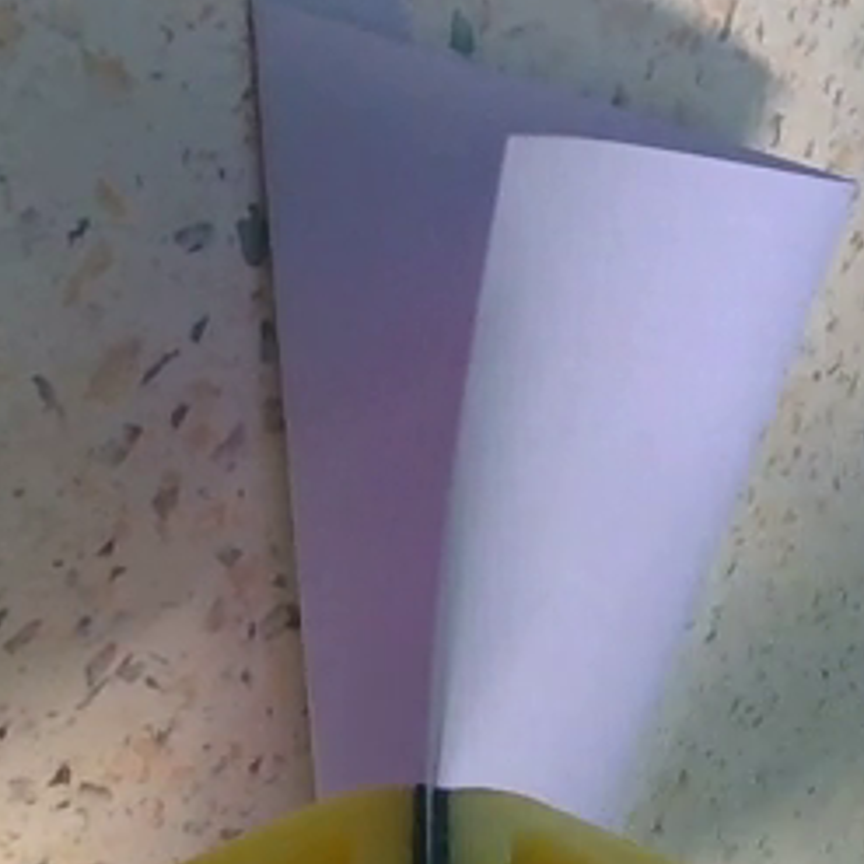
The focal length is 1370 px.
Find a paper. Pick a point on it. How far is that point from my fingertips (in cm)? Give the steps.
Where the fingertips would meet: at (431, 862), depth ≈ 9.3 cm
Paper: at (540, 292), depth ≈ 11.9 cm
Forward = object depth - fingertip depth = 11.9 - 9.3 = 2.6 cm
Right of the fingertips ≈ 1.0 cm
Down from the fingertips ≈ -4.0 cm
Total distance = √(forward² + right² + down²) = √(2.6² + 1.0² + (-4.0)²) = 4.9 cm
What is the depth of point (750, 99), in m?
0.158
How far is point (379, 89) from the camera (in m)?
0.100
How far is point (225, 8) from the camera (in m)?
0.095
